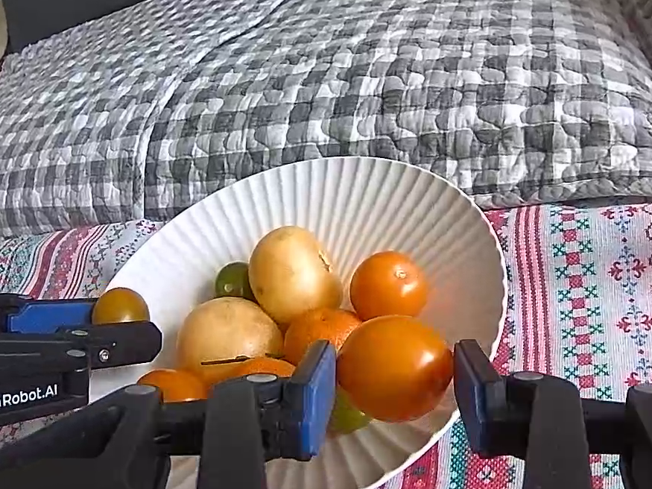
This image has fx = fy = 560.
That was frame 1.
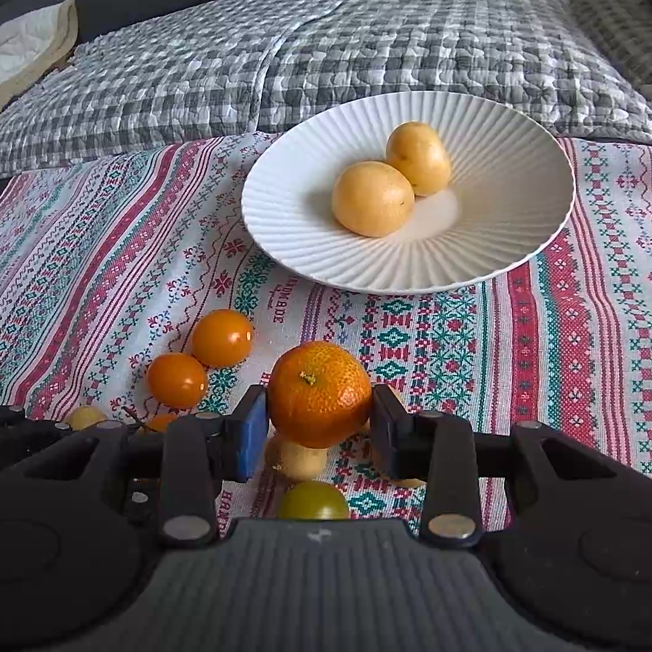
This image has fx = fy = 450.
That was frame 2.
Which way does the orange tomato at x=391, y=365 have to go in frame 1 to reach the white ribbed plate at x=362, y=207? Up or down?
Up.
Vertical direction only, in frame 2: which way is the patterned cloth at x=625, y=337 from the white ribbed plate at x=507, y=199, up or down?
Down.
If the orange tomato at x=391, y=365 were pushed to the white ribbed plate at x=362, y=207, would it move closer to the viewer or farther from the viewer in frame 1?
Farther.
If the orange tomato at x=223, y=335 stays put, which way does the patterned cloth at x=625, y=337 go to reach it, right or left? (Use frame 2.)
Left.
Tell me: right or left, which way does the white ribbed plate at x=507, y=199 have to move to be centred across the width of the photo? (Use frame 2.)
Left.
